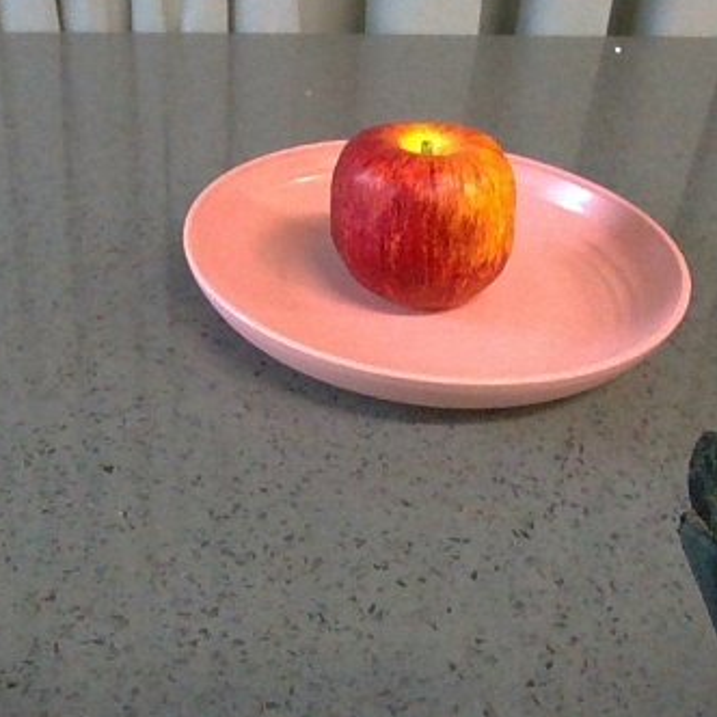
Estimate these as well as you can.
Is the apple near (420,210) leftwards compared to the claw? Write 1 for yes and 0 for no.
0
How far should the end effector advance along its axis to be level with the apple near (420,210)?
18.8 centimeters
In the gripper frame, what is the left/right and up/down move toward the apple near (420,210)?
5.5 centimeters to the right, then 6.2 centimeters down
